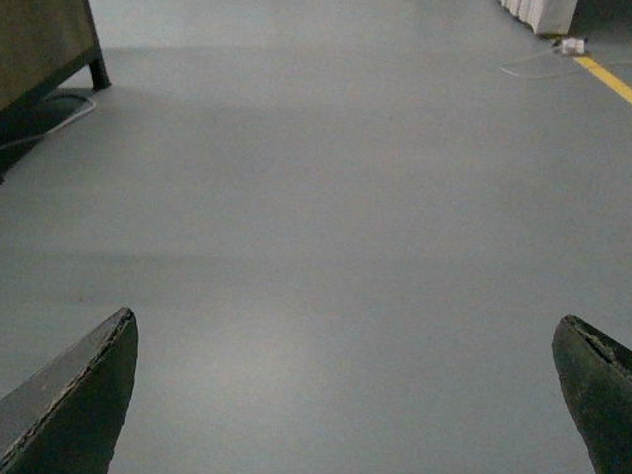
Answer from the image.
Input: Looking at this photo, would you say pixel [88, 29] is nearer to the camera than pixel [600, 366]? Answer in JSON.
Output: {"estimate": false}
Input: dist pixel [32, 468] to pixel [599, 435]? Report lengths in inches. A rough figure will do. Answer in JSON.
Output: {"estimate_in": 4}
Input: I'd like the distance from the camera to pixel [131, 354]. Report lengths in inches. A rough figure will do. Answer in JSON.
Output: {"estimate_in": 4}
Input: Which has the larger distance to the camera, pixel [32, 468] or pixel [599, 435]? Answer in JSON.
Output: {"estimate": "pixel [599, 435]"}
Input: Tell me the distance from the viewpoint to pixel [102, 436]. Report lengths in inches. A rough figure will do. Answer in JSON.
Output: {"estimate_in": 3}
Input: From this vantage point, how far off is pixel [0, 431]? Report lengths in inches. A rough figure will do. Answer in JSON.
Output: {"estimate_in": 3}
Input: Taking depth into account, what's the distance between pixel [600, 366] and pixel [131, 354]? Report lengths in inches. A rough figure will do. Answer in JSON.
Output: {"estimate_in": 3}
